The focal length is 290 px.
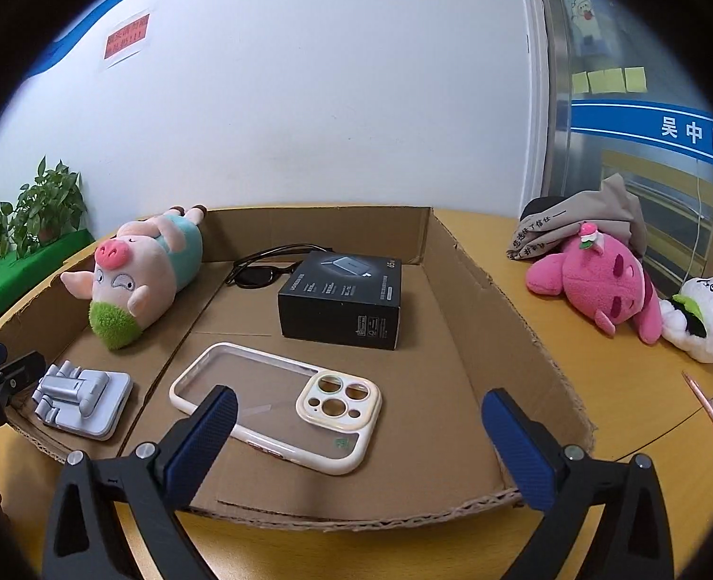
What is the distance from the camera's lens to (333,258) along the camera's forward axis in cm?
30.4

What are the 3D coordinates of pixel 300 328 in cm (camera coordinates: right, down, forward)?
(-4.9, 3.3, 25.1)

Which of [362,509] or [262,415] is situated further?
[262,415]

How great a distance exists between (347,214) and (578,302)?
1.109 ft

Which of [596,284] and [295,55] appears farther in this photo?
[295,55]

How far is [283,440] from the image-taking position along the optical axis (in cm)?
16.5

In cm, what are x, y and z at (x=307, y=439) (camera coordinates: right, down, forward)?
(-3.2, 9.6, 16.7)

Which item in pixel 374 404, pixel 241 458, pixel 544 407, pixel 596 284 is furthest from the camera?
pixel 596 284

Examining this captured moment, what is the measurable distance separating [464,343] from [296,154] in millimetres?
743

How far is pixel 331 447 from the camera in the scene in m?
0.16

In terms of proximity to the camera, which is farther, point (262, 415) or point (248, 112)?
point (248, 112)

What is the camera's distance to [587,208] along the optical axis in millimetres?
357

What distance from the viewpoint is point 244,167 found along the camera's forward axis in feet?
2.56

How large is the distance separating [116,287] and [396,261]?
28.6cm

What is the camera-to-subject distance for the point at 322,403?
0.18 m

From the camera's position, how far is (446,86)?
666 millimetres

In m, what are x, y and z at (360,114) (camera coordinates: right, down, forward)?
(0.011, -0.495, 0.718)

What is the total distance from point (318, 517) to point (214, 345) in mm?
171

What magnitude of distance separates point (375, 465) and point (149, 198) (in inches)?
42.33

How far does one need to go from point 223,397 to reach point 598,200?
1.794 ft

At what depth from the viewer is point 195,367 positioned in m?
0.21

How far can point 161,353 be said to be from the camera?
8.84 inches

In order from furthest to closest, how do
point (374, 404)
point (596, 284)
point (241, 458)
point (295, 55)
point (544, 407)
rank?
point (295, 55), point (596, 284), point (374, 404), point (241, 458), point (544, 407)
